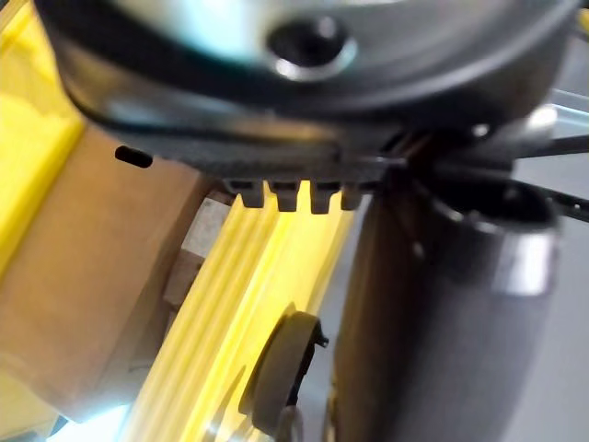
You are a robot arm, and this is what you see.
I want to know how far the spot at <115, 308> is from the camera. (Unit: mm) The spot at <115, 308> sits about 442 millimeters away.
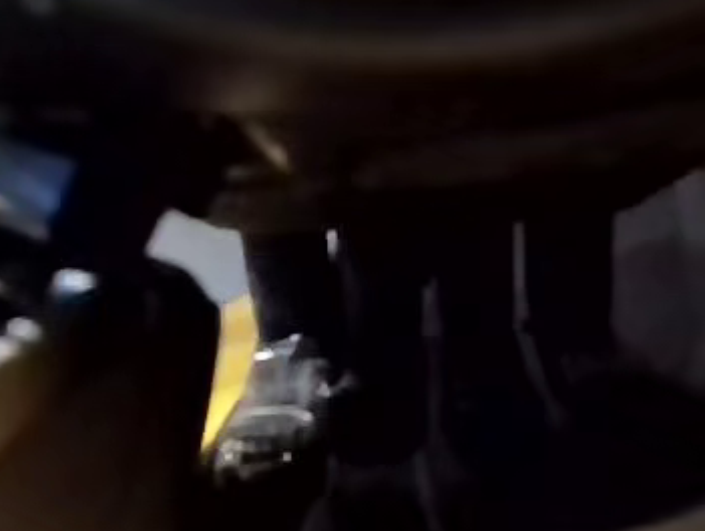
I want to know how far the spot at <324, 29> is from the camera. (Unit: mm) The spot at <324, 29> sits about 53 millimeters away.
